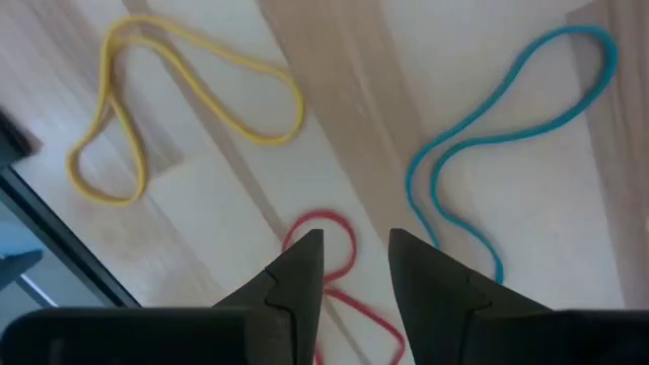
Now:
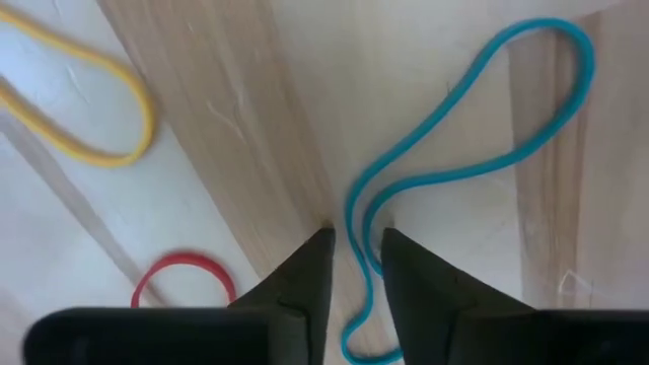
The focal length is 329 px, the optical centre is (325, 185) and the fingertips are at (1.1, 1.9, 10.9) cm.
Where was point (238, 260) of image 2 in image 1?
[360, 215]
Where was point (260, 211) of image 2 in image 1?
[377, 172]
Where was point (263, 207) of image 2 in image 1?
[379, 169]
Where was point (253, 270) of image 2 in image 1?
[370, 221]
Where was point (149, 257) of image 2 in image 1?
[294, 215]
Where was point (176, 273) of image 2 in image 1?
[313, 226]
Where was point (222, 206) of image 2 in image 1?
[349, 172]
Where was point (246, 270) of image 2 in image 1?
[365, 222]
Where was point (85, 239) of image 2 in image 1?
[248, 203]
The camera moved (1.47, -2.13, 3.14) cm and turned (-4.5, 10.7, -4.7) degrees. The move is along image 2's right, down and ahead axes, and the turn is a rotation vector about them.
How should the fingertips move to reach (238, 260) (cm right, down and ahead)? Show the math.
Same point in image 1: (360, 215)
Lens distortion: small
Corrected for the turn = (360, 215) rotated by (4.5, -10.7, 4.7) degrees = (297, 189)
Disparity in y = 189 - 260 = -71 px
Pixels from centre = 189 - 185 = 4 px
Depth = (focal length · move down - pixels from centre · move ahead) / disparity = (329 · (-2.13) - 4 · 3.14) / (-71) = (-700.77 - 12.56) / (-71) = -713.33 / (-71) = 10.0 cm
Right of the camera = (x - centre x) · depth / focal length = (238 - 325) · 10.0 / 329 = -2.6 cm
Down from the camera = (y - centre y) · depth / focal length = (260 - 185) · 10.0 / 329 = 2.3 cm
From the fingertips = (right, down, depth) - fingertips = (-2.6, 2.3, 10.0) - (1.1, 1.9, 10.9) = (-3.7, 0.4, -0.9) cm
Is that point where the fingertips would close? maybe
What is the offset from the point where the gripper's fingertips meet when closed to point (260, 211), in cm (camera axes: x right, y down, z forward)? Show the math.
Same point in image 1: (377, 172)
Lens distortion: small
Corrected for the turn = (377, 172) rotated by (4.5, -10.7, 4.7) degrees = (317, 148)
Disparity in y = 148 - 211 = -63 px
Pixels from centre = 148 - 185 = -37 px
Depth = (focal length · move down - pixels from centre · move ahead) / disparity = (329 · (-2.13) - (-37) · 3.14) / (-63) = (-700.77 - (-116.18)) / (-63) = -584.59 / (-63) = 9.3 cm
Right of the camera = (x - centre x) · depth / focal length = (260 - 325) · 9.3 / 329 = -1.8 cm
Down from the camera = (y - centre y) · depth / focal length = (211 - 185) · 9.3 / 329 = 0.7 cm
From the fingertips = (right, down, depth) - fingertips = (-1.8, 0.7, 9.3) - (1.1, 1.9, 10.9) = (-2.9, -1.2, -1.6) cm
Is that point where the fingertips would close? maybe
